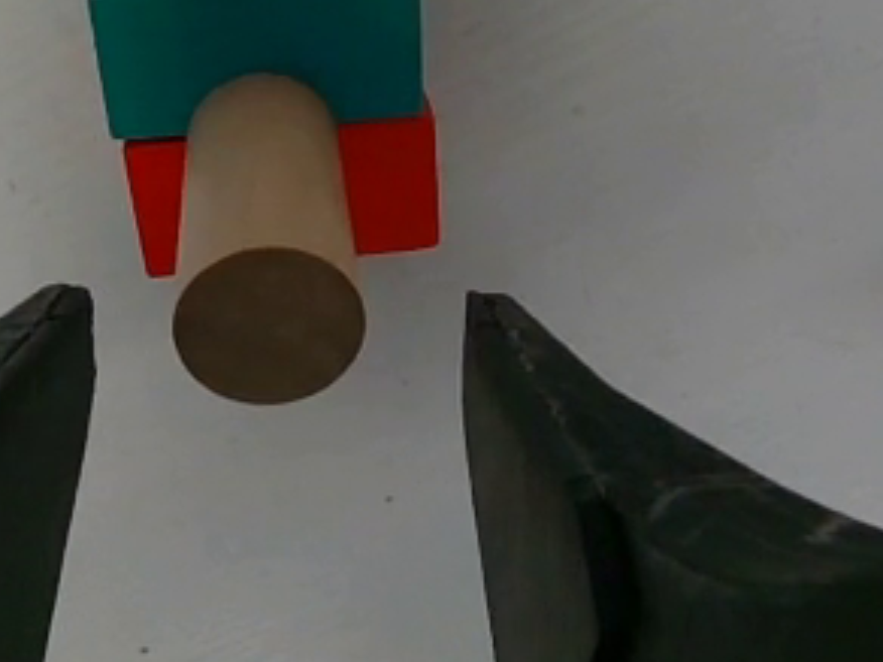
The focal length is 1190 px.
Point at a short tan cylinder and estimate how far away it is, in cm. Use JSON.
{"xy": [267, 324], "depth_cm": 14.5}
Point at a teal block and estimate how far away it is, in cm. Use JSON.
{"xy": [328, 19], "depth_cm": 17.9}
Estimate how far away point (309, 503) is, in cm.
27.7
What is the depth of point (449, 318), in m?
0.253
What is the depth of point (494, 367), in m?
0.123
